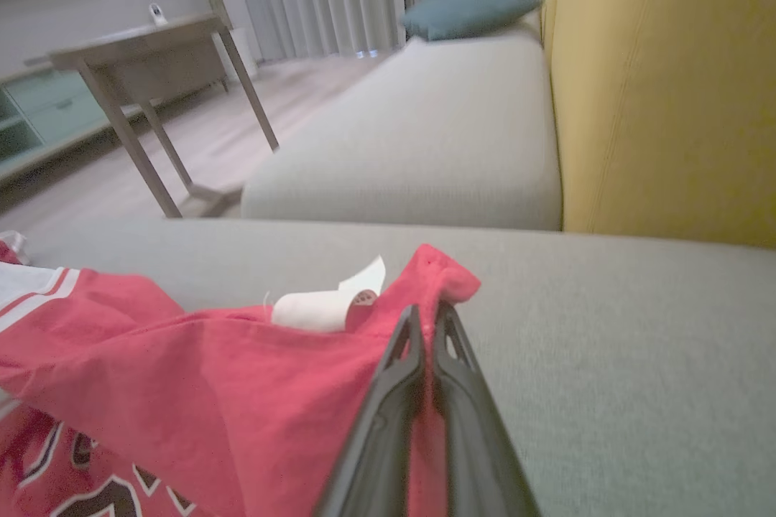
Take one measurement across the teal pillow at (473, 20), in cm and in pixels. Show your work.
True size: about 48.8 cm
Endpoints: (402, 20), (516, 20)
Size in pixels = 516 - 402 = 114 px
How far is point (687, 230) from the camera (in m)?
0.416
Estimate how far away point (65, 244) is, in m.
0.472
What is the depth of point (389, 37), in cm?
324.3
